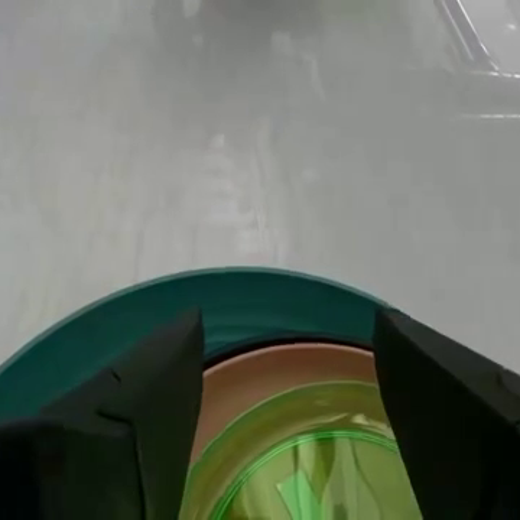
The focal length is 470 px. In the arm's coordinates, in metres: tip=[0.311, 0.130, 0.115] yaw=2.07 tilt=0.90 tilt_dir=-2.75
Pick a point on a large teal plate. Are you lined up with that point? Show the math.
Large teal plate: pixel (263, 304)
Spot straight below the gripper: (244, 423)
Gap right in the image ≈ 0.008 m
Gap up in the image ≈ 0.055 m
Image right, in the arm's axes = (cos(yaw), sin(yaw)) = (cos(2.07), sin(2.07)) = (-0.479, 0.878)
Image up, in the arm's axes = (-sin(yaw), cos(yaw)) = (-0.878, -0.479)
Move = gap right · image right + gap up · image up = 0.008 · (-0.479, 0.878) + 0.055 · (-0.878, -0.479) = (-0.052, -0.019) m
New position = tip + move = (0.311, 0.130) + (-0.052, -0.019) = (0.259, 0.111) m
Distance to move = √((-0.052)² + (-0.019)²) = 0.055 m
Lined up (within 0.02 m)? 0.055 ≥ 0.02, so no
